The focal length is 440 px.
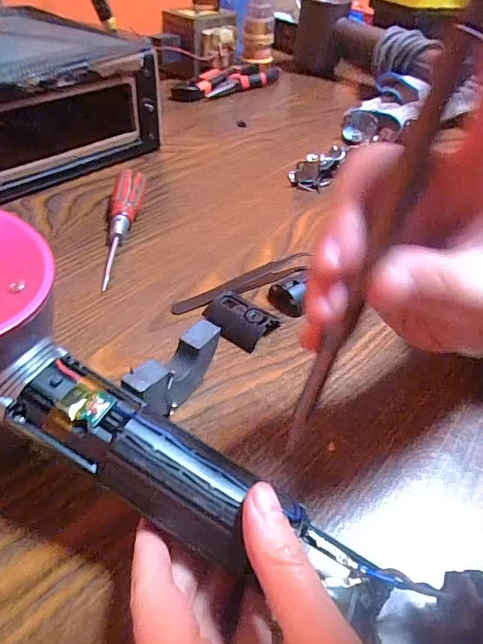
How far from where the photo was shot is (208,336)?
0.240 meters

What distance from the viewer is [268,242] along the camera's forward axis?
0.362m

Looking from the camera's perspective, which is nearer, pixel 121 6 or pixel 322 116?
pixel 322 116

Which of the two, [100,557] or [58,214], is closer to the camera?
[100,557]

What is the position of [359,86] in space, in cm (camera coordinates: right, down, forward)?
(17.7, -35.5, 65.7)

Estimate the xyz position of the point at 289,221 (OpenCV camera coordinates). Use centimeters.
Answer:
(4.2, -8.9, 38.7)

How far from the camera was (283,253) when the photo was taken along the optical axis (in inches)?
13.86

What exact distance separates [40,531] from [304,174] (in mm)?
368

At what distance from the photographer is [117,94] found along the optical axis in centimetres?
40.8

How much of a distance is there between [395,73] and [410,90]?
0.114 ft

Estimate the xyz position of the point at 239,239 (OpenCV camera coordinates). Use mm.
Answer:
(-1, -68, 362)

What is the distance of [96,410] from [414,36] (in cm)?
64.6

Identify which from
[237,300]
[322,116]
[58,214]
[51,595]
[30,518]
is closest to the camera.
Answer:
[51,595]

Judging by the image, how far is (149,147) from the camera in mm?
457

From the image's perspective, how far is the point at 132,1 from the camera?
1.013m

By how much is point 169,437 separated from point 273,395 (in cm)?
9.8

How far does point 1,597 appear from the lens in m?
0.171

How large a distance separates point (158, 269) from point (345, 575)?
0.235 m

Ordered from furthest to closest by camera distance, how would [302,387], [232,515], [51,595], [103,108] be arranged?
[103,108] > [302,387] > [51,595] > [232,515]

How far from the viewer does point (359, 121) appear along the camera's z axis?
0.511m

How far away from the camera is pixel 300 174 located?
0.430 m

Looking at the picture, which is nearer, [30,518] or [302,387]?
[30,518]

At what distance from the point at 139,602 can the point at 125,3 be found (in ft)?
4.095
